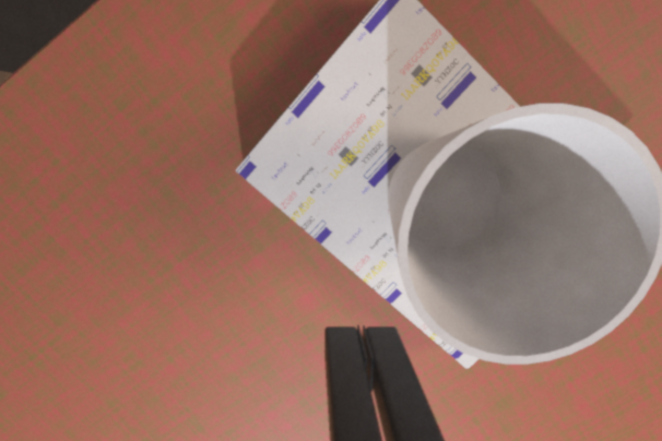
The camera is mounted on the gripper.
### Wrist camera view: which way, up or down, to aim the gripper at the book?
Up.

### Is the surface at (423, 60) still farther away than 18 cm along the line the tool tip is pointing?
No.

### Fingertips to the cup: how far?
Roughly 11.0 cm.

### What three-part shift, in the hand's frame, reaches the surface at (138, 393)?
13.0 cm left; 11.0 cm down; 12.6 cm forward.

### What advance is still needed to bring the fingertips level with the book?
Roughly 9.9 cm.

